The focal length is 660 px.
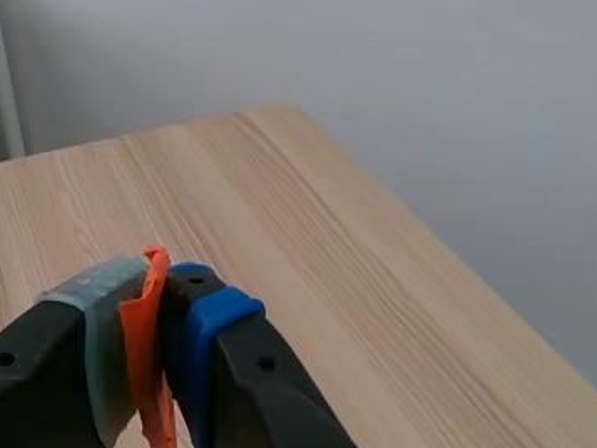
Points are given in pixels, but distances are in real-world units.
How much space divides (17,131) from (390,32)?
29.24 inches

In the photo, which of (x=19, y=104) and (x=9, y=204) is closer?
(x=9, y=204)

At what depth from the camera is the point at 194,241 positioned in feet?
2.033

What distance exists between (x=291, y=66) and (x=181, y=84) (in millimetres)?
205

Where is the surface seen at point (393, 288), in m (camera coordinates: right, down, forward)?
(0.084, 0.058, 0.597)

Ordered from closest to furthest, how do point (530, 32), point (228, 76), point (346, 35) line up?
point (530, 32), point (346, 35), point (228, 76)

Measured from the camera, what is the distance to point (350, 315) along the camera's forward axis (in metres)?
0.565

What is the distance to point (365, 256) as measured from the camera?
0.627m

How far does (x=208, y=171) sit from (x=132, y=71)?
1.697 feet

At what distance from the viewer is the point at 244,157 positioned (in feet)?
2.429

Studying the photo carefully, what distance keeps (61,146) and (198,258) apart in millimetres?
824

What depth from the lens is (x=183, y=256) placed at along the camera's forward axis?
1.976 ft

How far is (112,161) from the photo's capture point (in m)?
0.712

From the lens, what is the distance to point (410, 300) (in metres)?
0.587

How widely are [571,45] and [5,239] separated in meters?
0.757

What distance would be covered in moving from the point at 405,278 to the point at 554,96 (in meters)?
0.499

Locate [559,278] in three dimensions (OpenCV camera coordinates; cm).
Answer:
(43.4, 9.3, 115.0)

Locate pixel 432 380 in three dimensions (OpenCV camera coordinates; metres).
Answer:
(0.103, 0.122, 0.519)

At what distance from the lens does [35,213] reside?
0.631m

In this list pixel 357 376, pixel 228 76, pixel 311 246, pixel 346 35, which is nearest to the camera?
pixel 357 376

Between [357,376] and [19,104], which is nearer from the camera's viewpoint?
[357,376]

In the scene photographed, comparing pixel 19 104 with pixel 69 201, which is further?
pixel 19 104

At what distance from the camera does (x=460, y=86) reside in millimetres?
1000
